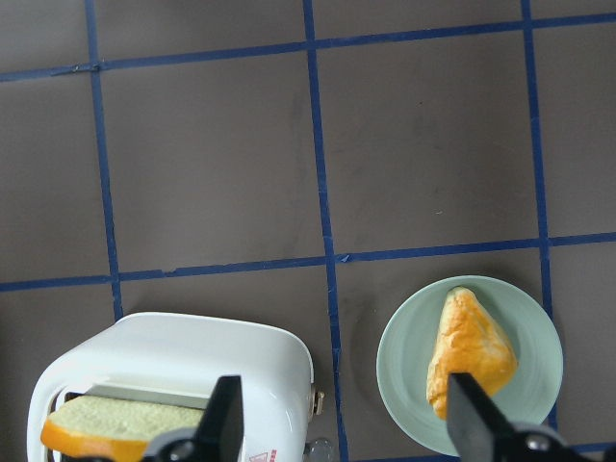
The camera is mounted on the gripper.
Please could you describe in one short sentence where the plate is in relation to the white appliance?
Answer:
The plate is next to the white toaster, on its right.
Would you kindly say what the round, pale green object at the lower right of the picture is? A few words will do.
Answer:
A pale green plate
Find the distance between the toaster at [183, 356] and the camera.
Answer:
About 37.0 cm.
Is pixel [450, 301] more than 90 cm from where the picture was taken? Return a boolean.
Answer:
False
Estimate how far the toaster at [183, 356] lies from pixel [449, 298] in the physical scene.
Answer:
About 28.6 cm.
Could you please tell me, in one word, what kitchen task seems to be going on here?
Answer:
Toasting
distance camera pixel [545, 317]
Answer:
About 48.6 cm.
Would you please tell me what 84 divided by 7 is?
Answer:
It is 12
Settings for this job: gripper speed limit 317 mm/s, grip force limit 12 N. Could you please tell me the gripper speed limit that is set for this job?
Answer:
317 mm/s
